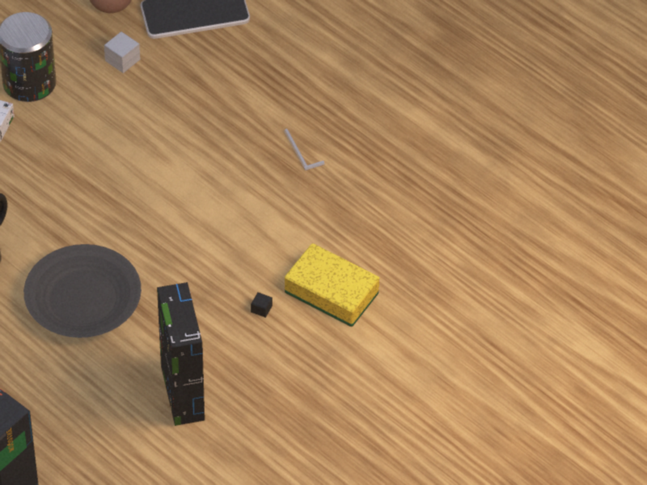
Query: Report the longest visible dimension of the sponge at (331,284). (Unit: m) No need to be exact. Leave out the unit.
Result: 0.1
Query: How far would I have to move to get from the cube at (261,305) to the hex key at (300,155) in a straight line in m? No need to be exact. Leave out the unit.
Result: 0.3
